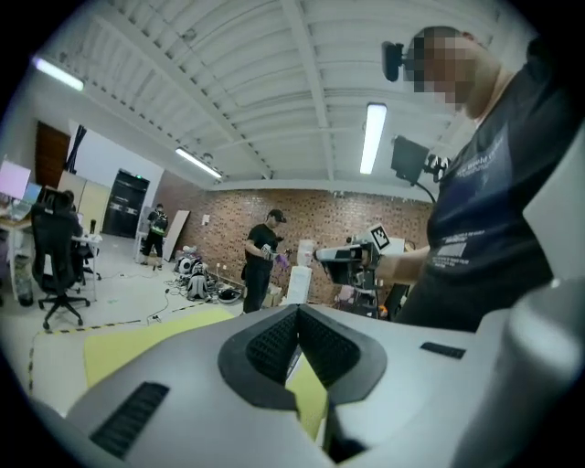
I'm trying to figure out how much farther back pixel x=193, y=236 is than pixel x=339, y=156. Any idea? 4.9 feet
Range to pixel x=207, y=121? 5.6 feet
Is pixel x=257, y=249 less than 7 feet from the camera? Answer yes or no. Yes
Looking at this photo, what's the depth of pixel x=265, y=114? 5.3 feet
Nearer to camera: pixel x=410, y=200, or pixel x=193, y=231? Pixel x=410, y=200
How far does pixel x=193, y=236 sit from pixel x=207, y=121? 11.1 feet
